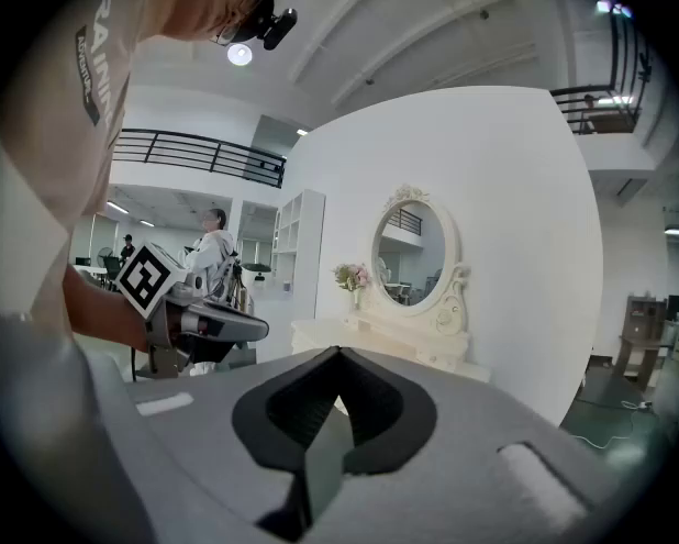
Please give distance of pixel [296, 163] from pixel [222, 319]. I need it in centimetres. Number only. 298.9
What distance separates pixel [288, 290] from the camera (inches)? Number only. 71.4
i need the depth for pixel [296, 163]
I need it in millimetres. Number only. 2423
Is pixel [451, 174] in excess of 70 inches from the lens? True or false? False
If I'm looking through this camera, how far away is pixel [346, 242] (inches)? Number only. 52.0
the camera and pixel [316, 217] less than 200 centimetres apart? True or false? True
